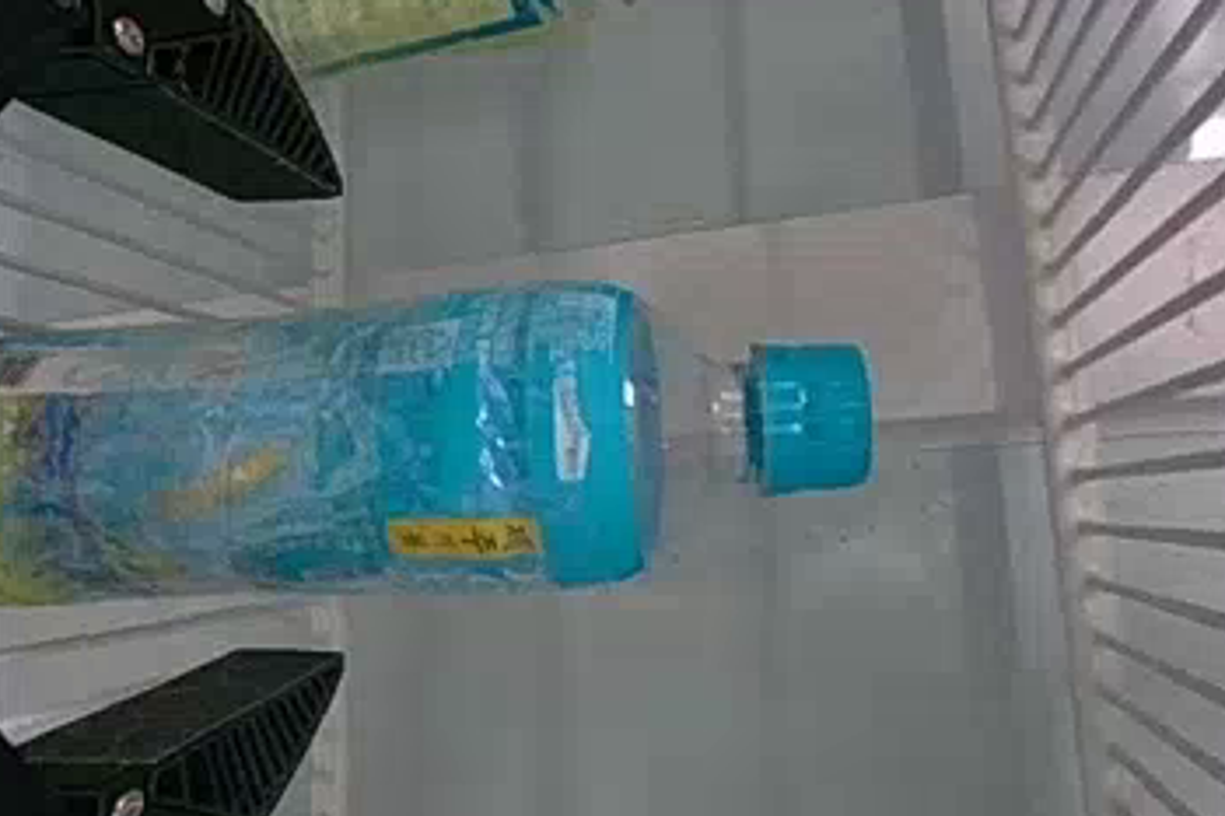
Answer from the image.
The true width of the cap @ x=817, y=422 is 0.9 inches.
